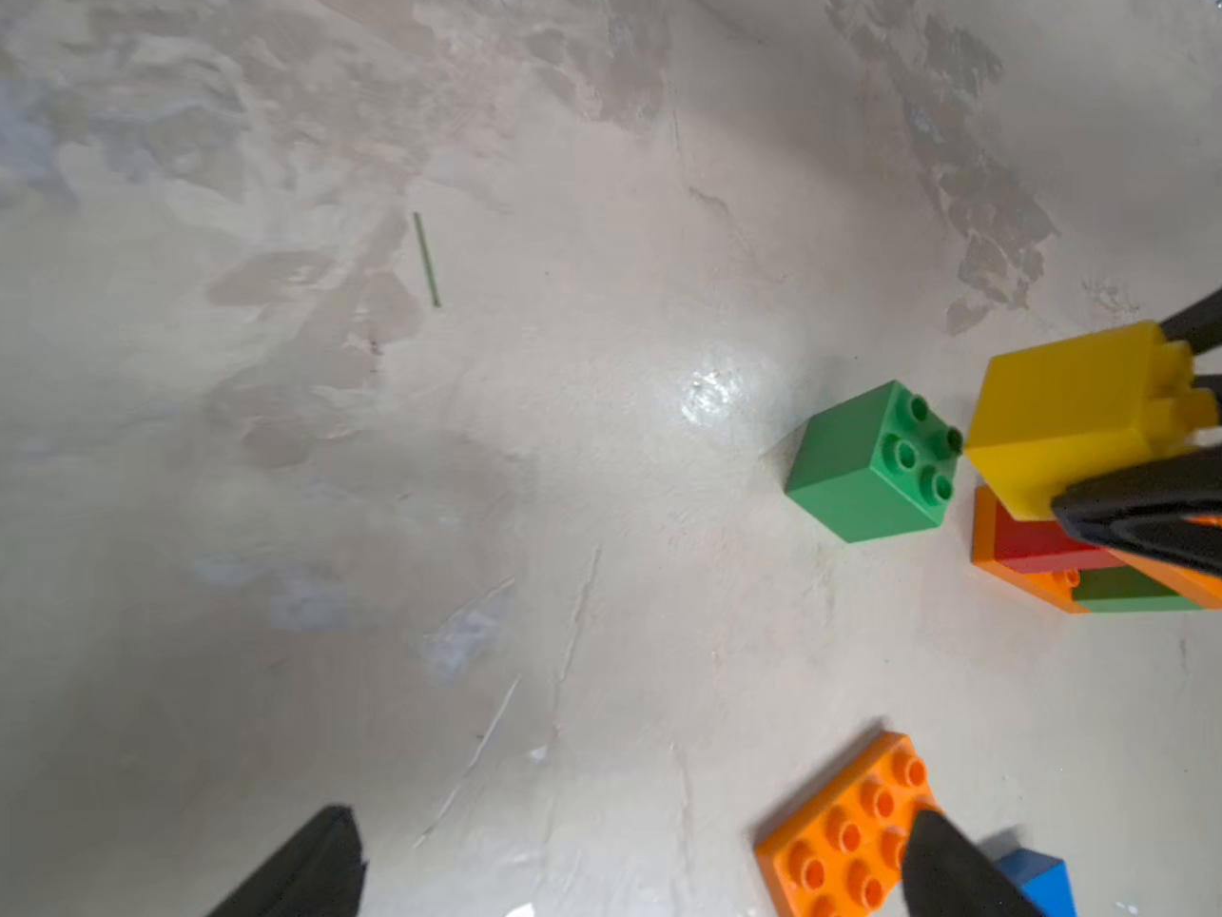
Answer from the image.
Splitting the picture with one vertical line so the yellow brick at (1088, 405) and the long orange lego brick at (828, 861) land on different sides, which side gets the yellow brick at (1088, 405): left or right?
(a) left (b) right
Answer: b
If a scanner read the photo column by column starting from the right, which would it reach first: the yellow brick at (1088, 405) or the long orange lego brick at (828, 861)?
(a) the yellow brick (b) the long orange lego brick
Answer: a
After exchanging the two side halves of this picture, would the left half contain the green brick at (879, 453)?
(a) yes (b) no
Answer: a
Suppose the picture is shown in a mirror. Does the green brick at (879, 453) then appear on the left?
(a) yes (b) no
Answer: a
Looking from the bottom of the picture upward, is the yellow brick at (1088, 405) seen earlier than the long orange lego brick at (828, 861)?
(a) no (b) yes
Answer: a
